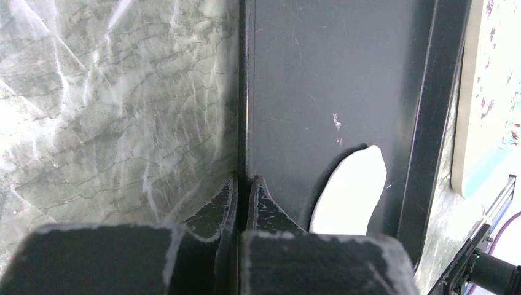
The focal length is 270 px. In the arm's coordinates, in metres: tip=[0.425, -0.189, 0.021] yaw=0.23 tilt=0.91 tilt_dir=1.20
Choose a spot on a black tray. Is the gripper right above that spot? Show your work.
Black tray: pixel (357, 59)
Where the gripper would land: (239, 175)
Error right in the picture ≈ 0.101 m
Error up in the picture ≈ 0.076 m
Picture right, in the arm's axes = (cos(yaw), sin(yaw)) = (cos(0.23), sin(0.23)) = (0.974, 0.228)
Picture up, in the arm's axes = (-sin(yaw), cos(yaw)) = (-0.228, 0.974)
Move = error right · picture right + error up · picture up = 0.101 · (0.974, 0.228) + 0.076 · (-0.228, 0.974) = (0.081, 0.097) m
New position = tip + move = (0.425, -0.189) + (0.081, 0.097) = (0.506, -0.092) m
Length of the move = √(0.081² + 0.097²) = 0.126 m
Lined up (within 0.02 m)? 0.126 ≥ 0.02, so no
